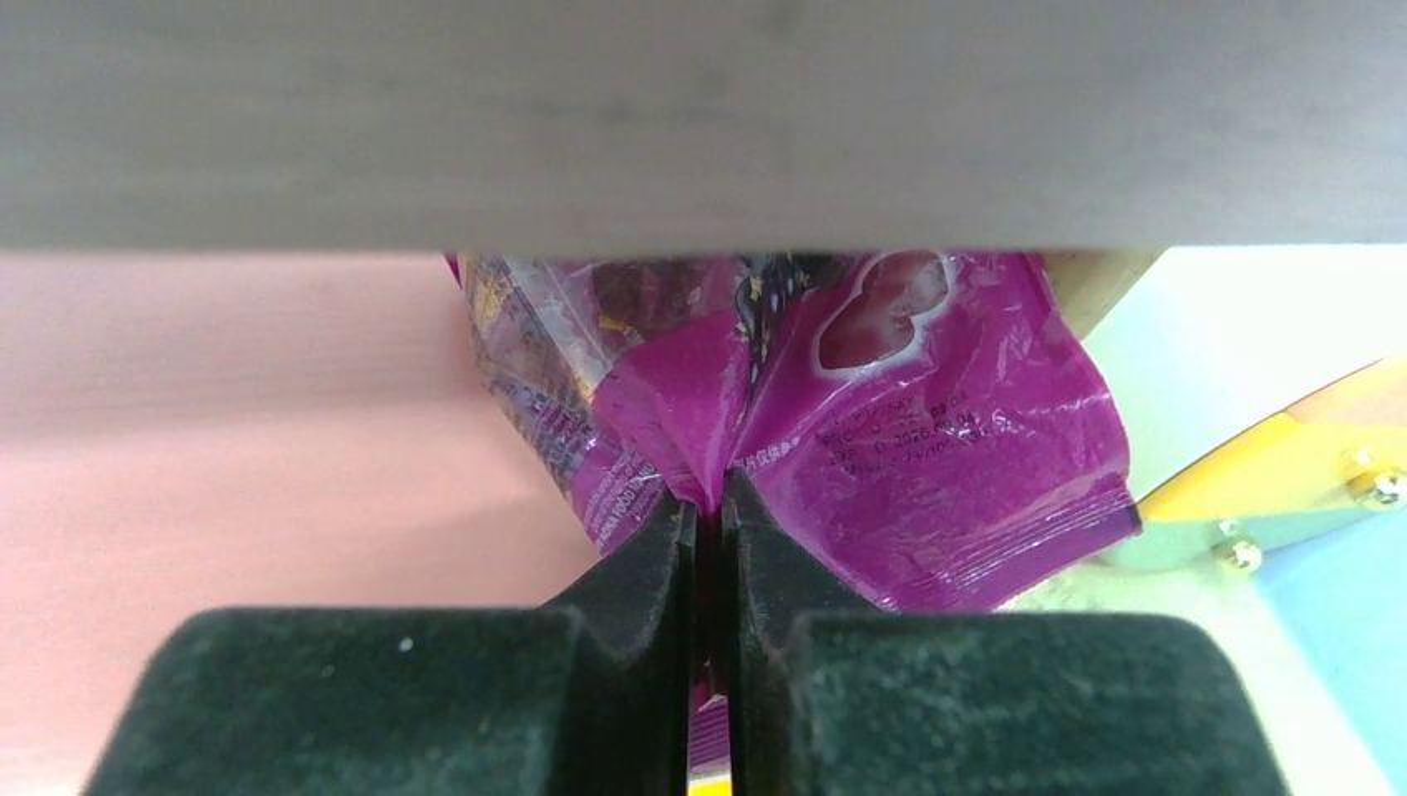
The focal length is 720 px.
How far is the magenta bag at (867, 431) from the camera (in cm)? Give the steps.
Actual size ≈ 12.5 cm
Edge pixels: (526, 438), (1120, 426)
Size in the image = √((1120 - 526)² + (438 - 426)²) = 594 px
Depth = focal length × actual size / size in the image = 720 × 12.5 / 594 = 15.2 cm
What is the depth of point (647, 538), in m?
0.104
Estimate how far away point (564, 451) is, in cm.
14.4
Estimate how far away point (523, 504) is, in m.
0.177
